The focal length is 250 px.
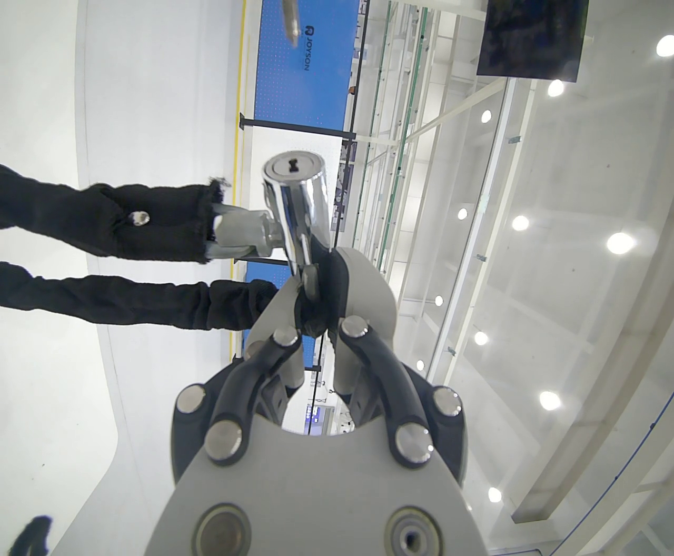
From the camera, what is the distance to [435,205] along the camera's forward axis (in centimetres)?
443.4

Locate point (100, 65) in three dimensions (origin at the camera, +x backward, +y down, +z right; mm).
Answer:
(-864, -779, -897)

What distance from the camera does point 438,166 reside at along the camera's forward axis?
421.1 centimetres

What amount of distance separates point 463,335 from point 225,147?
4.116 meters

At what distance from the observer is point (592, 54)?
263.1 centimetres

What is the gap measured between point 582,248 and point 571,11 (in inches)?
103.63

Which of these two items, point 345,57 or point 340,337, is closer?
point 340,337

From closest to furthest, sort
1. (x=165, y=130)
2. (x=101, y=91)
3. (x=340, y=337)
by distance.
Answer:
(x=340, y=337) < (x=101, y=91) < (x=165, y=130)

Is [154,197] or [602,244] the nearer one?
[154,197]

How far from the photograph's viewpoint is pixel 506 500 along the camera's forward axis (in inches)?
152.16

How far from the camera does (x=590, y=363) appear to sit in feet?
10.751

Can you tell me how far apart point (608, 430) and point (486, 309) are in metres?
2.304

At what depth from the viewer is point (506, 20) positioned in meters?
2.009

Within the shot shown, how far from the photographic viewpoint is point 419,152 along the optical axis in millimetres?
4573

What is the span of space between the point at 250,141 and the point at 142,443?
2548 mm

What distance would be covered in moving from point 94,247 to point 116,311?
49 mm

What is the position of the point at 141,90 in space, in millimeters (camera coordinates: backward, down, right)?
(-1105, -831, -905)

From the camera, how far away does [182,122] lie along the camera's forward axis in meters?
1.466

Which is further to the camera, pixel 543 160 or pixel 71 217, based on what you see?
pixel 543 160

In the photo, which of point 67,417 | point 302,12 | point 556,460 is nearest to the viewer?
point 67,417

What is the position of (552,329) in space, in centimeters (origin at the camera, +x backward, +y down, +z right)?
(-354.9, 86.2, 309.4)

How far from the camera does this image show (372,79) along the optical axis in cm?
421.9

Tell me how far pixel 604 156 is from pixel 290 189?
4.437 m
